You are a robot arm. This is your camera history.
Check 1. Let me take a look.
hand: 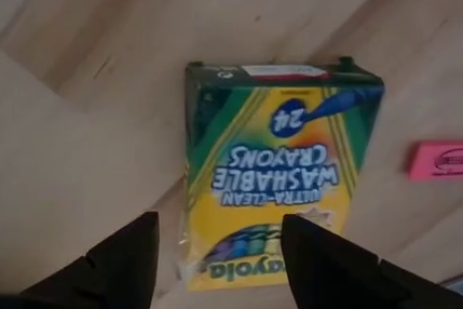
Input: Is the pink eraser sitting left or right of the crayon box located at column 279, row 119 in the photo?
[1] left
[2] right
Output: 2
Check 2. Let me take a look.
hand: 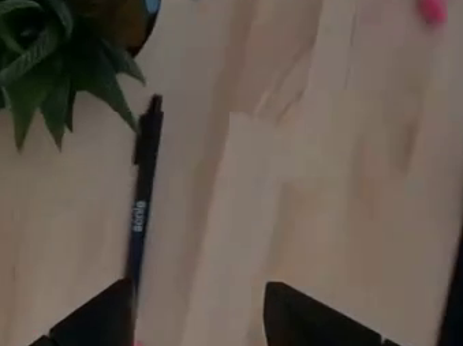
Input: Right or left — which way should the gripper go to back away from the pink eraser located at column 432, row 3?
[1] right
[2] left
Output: 2
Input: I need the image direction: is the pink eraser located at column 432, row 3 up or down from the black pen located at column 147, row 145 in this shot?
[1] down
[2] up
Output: 2
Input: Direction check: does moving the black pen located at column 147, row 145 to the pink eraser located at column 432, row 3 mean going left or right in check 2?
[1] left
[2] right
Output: 2
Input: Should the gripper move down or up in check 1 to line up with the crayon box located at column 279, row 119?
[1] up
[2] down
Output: 1
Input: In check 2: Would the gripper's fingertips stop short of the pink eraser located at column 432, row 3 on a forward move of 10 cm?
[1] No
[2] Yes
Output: 2
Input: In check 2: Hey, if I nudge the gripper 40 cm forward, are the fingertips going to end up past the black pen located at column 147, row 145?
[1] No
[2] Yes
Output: 2
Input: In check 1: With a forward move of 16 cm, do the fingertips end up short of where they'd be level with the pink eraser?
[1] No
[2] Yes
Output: 1
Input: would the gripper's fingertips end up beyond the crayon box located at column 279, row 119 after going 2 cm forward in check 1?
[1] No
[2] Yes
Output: 1
